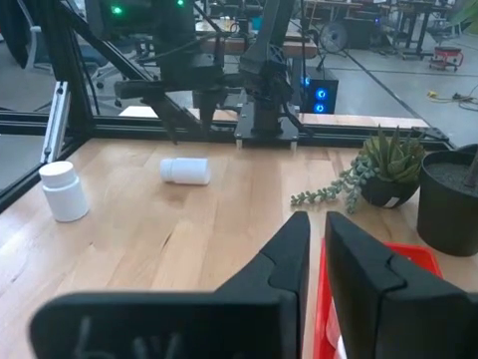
sideways move needed to align with the black pot at x=461, y=218? Roughly is fine. Right 19 cm.
Forward distance along the tool axis, fingertips to the small succulent at x=388, y=159? Roughly is fine. 32 cm.
Which direction and how far sideways to align the fingertips with the small succulent at x=388, y=159? Roughly is fine. Right 13 cm.
